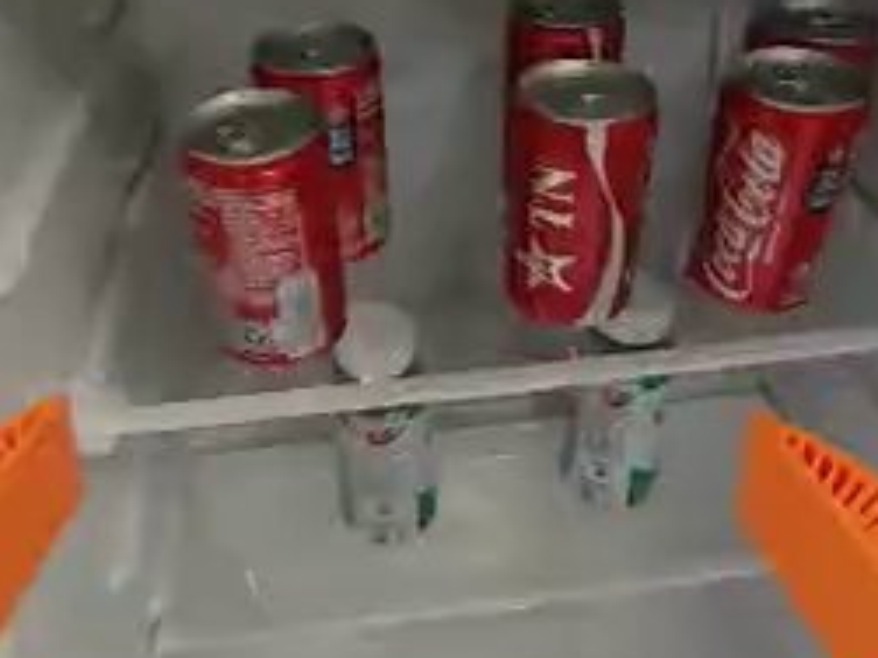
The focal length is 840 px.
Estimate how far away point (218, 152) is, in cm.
30.3
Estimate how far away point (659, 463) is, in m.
0.501
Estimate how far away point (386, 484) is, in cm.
45.2
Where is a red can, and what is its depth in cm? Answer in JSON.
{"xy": [792, 106], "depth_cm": 31.5}
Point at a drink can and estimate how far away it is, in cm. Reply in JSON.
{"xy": [582, 117], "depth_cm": 31.0}
